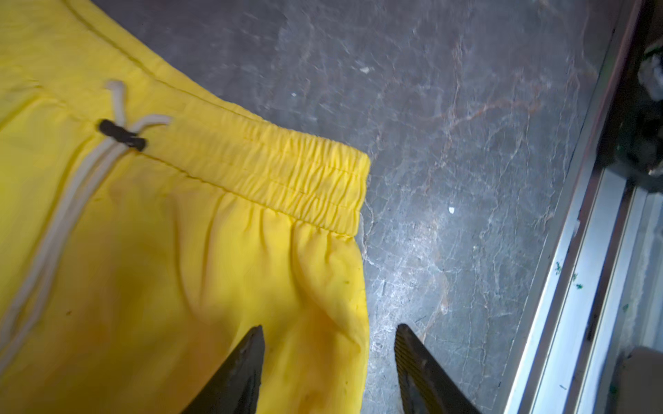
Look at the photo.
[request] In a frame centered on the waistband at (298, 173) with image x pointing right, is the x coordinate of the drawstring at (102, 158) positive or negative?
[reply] negative
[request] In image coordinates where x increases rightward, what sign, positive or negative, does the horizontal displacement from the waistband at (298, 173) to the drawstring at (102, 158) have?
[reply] negative
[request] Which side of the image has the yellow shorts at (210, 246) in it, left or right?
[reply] left
